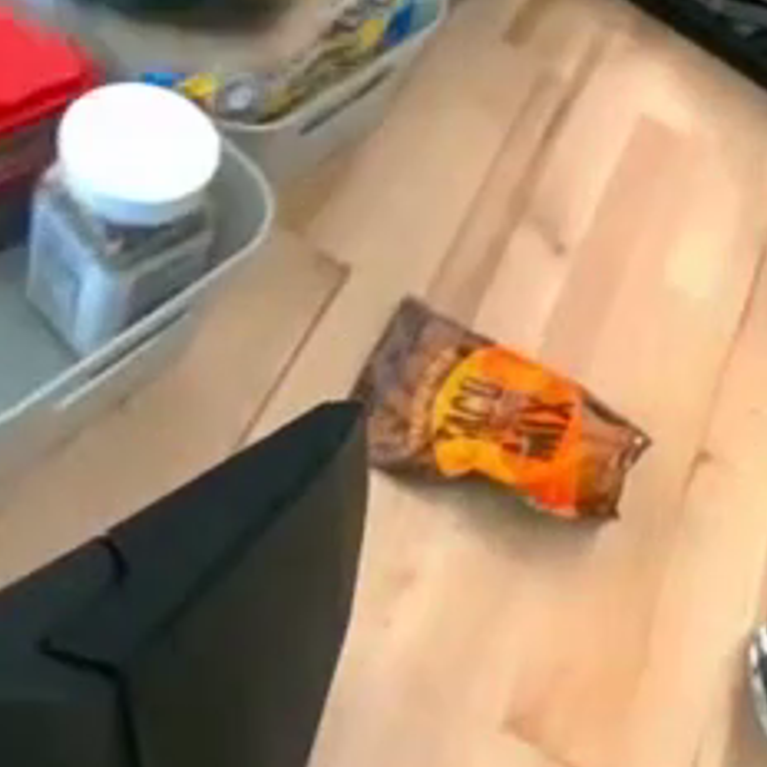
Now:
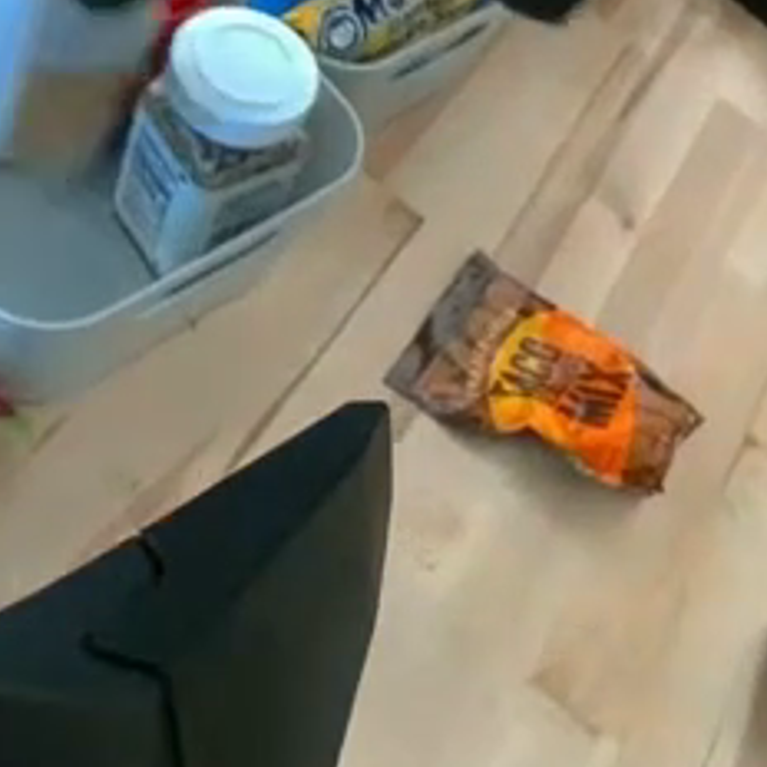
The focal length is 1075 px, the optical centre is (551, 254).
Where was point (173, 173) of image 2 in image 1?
[81, 258]
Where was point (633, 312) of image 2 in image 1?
[572, 338]
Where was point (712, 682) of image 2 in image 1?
[688, 704]
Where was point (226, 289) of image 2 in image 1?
[149, 366]
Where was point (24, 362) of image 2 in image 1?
out of view
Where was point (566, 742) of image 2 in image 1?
out of view
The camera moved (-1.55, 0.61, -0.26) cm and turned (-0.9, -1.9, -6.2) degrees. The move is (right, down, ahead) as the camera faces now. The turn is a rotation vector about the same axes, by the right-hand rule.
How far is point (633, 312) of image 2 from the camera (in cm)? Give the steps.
Same point in image 1: (572, 338)
Lens distortion: small
With the camera's turn undone = (572, 338) rotated by (0.9, 1.9, 6.2) degrees = (599, 325)
Shift in x = 599 − 633 = -34 px
Pixels from centre = 599 − 551 = 48 px
Depth = (focal length × move right − pixels from centre × move ahead) ÷ shift = (1075 × (-1.55) − 48 × (-0.26)) ÷ (-34) = (-1666.25 − (-12.48)) ÷ (-34) = -1653.77 ÷ (-34) = 48.6 cm
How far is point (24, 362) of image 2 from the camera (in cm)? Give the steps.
Same point in image 1: out of view, so can't triangulate
Depth by eye ≈ 30.3 cm
